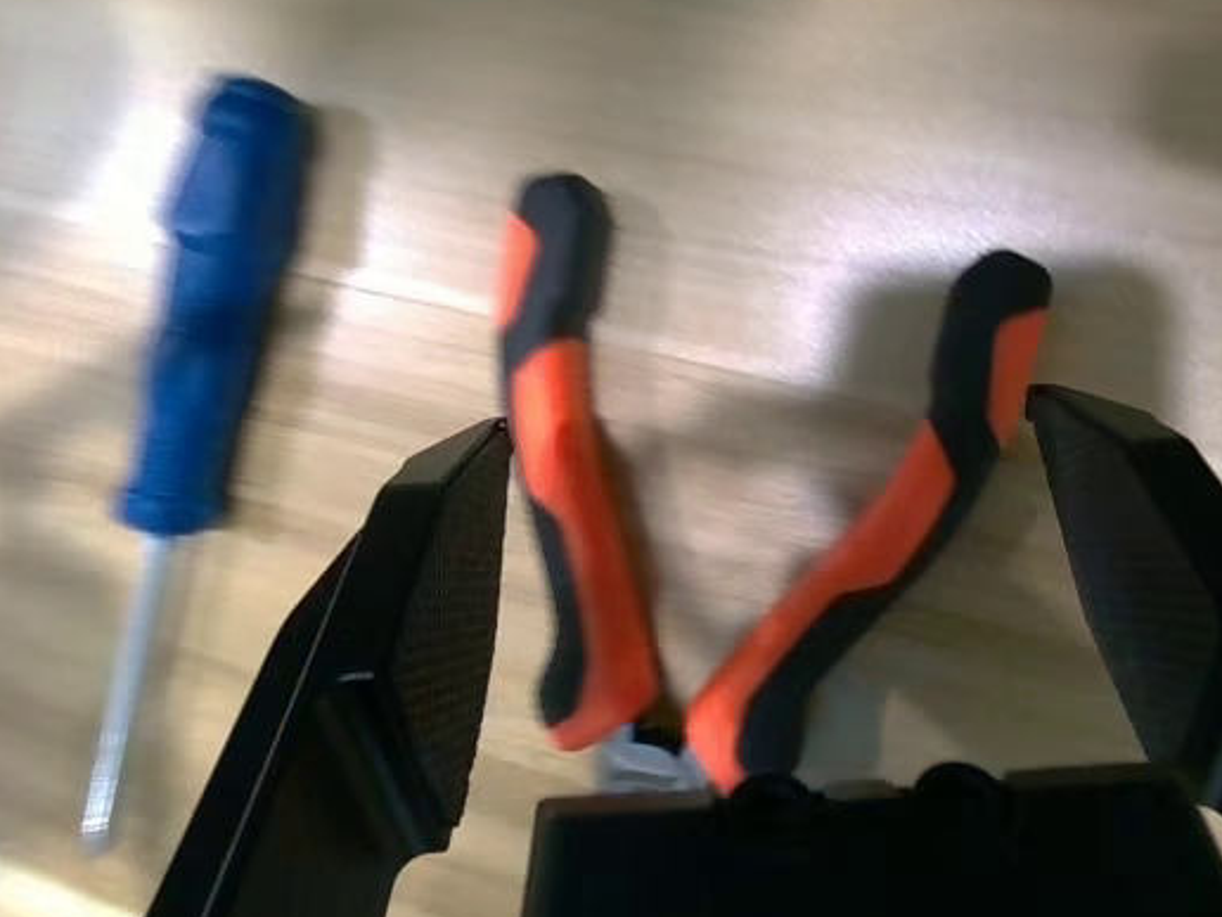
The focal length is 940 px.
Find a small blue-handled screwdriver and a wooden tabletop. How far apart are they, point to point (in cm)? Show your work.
Small blue-handled screwdriver: at (190, 406), depth ≈ 18.2 cm
Wooden tabletop: at (972, 27), depth ≈ 17.3 cm
Difference in the image plane ≈ 16.6 cm
Depth difference = 18.2 − 17.3 = 0.9 cm
Total distance = √(difference in the image plane² + depth difference²) = √(16.6² + 0.9²) = 16.6 cm
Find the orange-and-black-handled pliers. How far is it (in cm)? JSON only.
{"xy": [796, 633], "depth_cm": 16.1}
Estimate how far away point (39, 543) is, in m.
0.201
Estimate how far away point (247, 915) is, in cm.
6.6
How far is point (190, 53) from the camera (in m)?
0.204
